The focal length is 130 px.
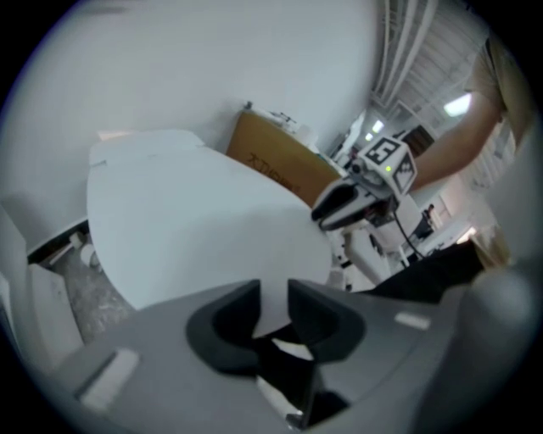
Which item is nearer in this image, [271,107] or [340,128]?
[271,107]

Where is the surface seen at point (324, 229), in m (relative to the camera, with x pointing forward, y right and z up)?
(0.197, 0.082, -0.019)

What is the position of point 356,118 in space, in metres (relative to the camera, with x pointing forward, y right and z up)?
(2.678, 2.344, 2.811)

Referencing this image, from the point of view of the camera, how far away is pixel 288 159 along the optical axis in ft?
2.050

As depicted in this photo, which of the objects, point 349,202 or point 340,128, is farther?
point 340,128

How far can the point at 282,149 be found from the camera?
2.029 feet

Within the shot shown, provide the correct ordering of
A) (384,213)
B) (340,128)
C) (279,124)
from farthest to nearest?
1. (340,128)
2. (279,124)
3. (384,213)

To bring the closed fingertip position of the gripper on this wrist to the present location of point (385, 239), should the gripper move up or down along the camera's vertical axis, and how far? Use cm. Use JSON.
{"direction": "down", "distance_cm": 14.1}

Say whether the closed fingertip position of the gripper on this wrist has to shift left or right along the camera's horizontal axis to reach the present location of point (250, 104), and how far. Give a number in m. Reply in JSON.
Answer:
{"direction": "left", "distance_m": 0.136}

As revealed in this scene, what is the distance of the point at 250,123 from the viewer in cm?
64.8

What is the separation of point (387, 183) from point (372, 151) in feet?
0.201

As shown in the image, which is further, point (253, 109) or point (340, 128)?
point (340, 128)

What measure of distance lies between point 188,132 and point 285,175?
20.08 inches

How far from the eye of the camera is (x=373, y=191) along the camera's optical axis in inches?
6.53

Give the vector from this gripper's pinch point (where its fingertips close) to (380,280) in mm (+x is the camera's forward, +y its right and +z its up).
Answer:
(492, 651, -342)

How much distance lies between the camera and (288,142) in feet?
1.943

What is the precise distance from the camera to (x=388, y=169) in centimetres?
13.6

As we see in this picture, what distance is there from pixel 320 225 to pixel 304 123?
1.612 meters

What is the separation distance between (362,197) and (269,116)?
2.748ft

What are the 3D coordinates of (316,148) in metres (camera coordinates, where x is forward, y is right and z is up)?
(0.680, 0.249, 0.406)

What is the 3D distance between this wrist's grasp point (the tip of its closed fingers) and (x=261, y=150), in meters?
0.726

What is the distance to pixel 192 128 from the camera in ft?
1.734

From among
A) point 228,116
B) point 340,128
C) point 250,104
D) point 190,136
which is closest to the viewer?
point 190,136

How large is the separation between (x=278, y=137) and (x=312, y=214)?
0.560 m

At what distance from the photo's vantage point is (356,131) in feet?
11.091

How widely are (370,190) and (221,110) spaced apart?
824 mm

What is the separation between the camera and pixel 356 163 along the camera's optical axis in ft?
0.617
